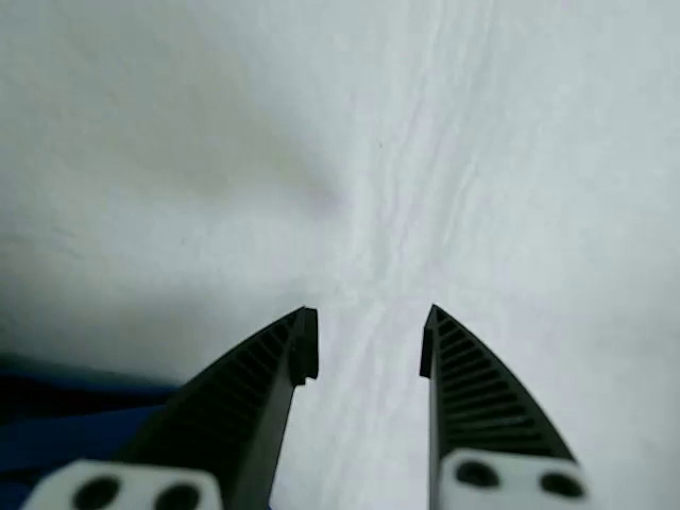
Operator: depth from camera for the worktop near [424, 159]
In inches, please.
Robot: 6 inches
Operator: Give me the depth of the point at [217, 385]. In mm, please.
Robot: 97 millimeters
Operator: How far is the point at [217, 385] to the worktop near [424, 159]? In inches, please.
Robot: 4 inches
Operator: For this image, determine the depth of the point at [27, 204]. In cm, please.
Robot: 16 centimeters
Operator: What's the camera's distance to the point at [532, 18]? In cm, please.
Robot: 14 centimeters
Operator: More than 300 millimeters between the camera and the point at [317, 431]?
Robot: no
